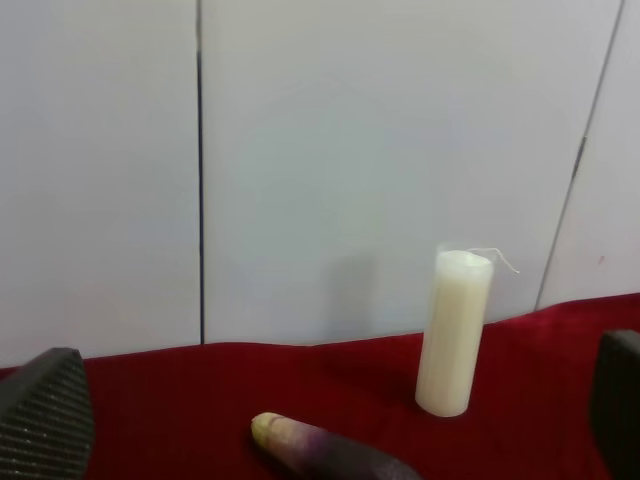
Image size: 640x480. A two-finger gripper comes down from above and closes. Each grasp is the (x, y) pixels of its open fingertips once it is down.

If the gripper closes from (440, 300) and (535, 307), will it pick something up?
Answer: No

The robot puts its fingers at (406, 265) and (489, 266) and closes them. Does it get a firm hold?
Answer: No

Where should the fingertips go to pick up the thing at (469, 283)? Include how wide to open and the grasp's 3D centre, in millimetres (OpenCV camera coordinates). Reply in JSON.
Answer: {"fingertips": [[418, 281], [500, 300]], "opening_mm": 68, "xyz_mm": [114, 42, 514]}

